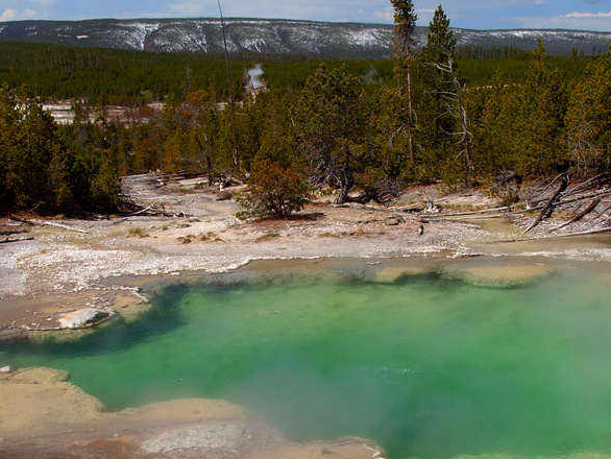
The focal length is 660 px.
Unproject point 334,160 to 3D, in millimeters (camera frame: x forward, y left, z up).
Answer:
(33576, -1541, 3367)

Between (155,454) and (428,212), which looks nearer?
(155,454)

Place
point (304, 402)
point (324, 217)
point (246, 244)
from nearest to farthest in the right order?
point (304, 402)
point (246, 244)
point (324, 217)

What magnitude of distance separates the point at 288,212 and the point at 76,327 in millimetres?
14468

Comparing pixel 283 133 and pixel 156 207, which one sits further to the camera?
pixel 283 133

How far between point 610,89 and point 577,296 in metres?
15.1

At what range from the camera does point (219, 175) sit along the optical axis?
5030 centimetres

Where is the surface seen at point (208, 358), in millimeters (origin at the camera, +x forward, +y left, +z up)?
(13854, 2016, -2730)

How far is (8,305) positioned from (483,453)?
12.6m

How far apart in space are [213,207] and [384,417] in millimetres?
27828

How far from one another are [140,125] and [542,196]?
5483cm

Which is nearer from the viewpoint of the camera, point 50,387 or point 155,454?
point 155,454

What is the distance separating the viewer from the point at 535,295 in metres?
17.2

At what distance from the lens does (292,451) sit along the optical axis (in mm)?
9512

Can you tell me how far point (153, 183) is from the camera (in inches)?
2159

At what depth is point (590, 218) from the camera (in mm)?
25692

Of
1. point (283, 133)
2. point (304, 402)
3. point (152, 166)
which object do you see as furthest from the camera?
point (152, 166)

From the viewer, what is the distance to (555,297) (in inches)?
664

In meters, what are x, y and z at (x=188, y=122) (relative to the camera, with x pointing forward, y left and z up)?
(63.78, 10.52, 9.55)

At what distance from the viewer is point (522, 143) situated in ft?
97.6

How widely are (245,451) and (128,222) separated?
71.7 feet

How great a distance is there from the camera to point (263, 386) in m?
12.3

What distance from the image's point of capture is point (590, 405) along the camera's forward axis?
10834mm
